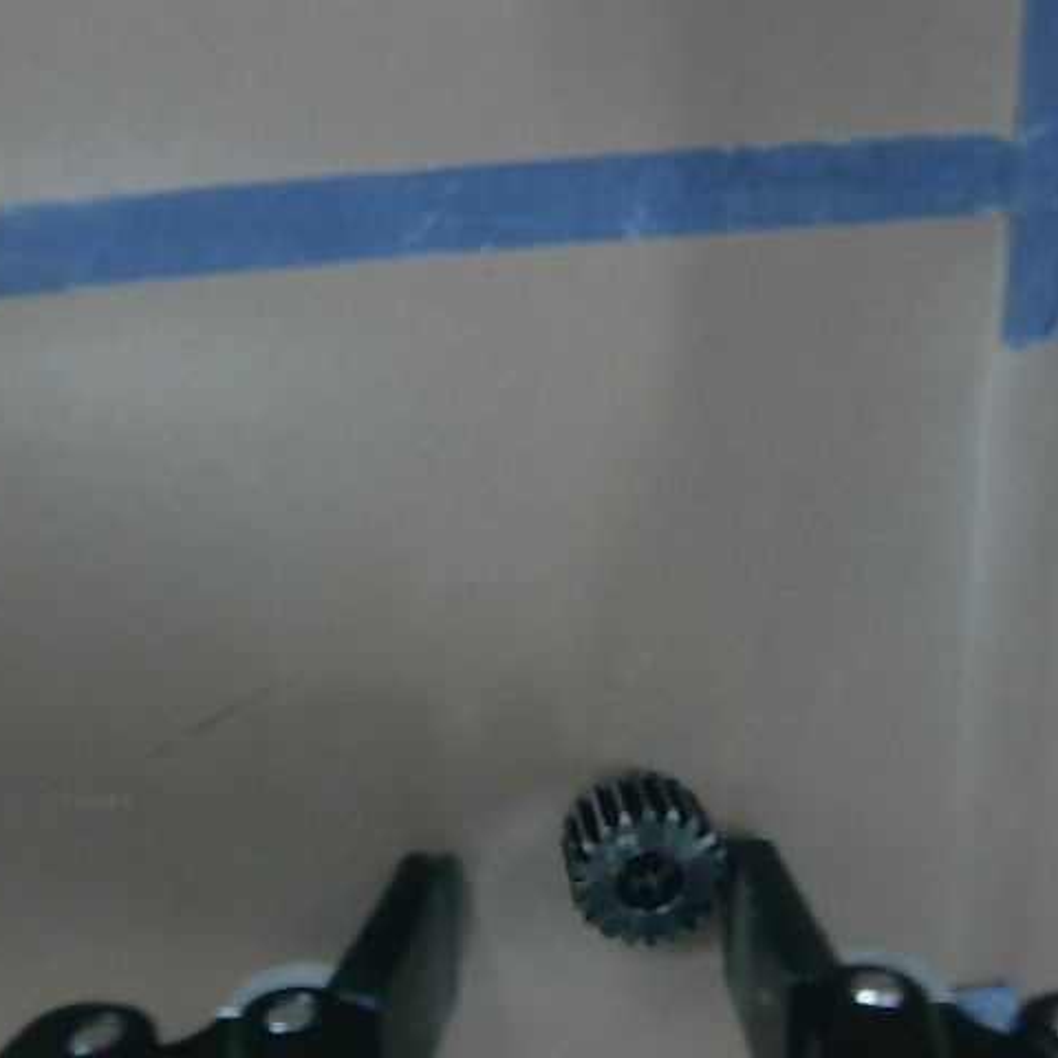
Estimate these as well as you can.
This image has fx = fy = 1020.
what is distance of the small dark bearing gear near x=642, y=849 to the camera 141 millimeters
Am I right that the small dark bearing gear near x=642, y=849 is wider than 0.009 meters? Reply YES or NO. YES
